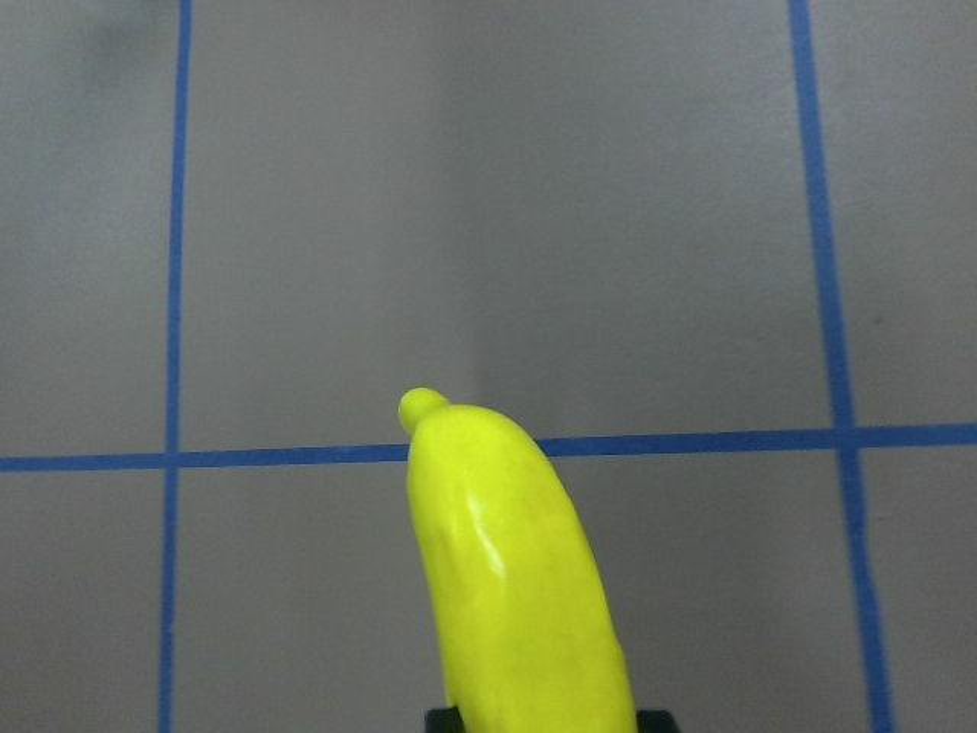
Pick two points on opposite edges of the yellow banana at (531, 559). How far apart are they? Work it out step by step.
True size ≈ 3.5 cm
Edges: (428, 579), (589, 548)
Size in the image = √((589 - 428)² + (579 - 548)²) = 164 px
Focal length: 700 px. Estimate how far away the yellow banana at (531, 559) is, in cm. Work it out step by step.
Depth = focal length · true size / size in the image = 700 · 3.5 / 164 = 14.9 cm
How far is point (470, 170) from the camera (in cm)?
42.0
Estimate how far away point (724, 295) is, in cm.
36.8
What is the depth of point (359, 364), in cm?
42.4
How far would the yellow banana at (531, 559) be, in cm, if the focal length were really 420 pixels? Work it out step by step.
Depth = focal length · true size / size in the image = 420 · 3.5 / 164 = 9.0 cm
